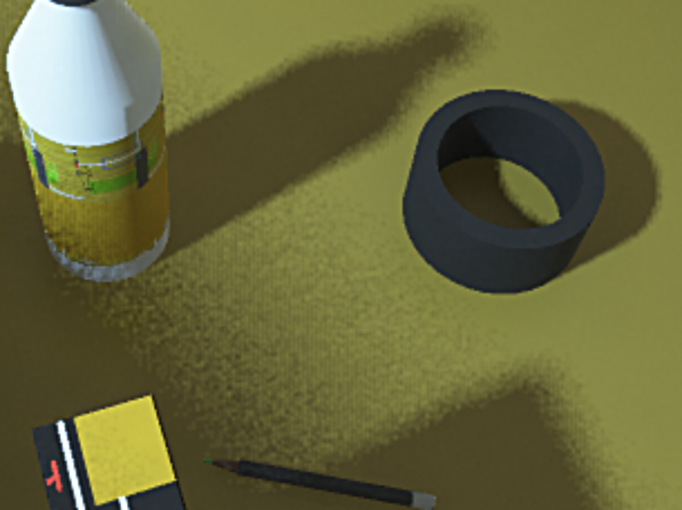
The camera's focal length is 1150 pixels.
In terms of distance to the camera, between the bottle at 90,112 and the pen at 327,484 the larger belongs to the pen.
The range from the camera to the surface at 405,504 is fifty-four centimetres.
The distance between the lens and the surface at 103,146 is forty-nine centimetres.
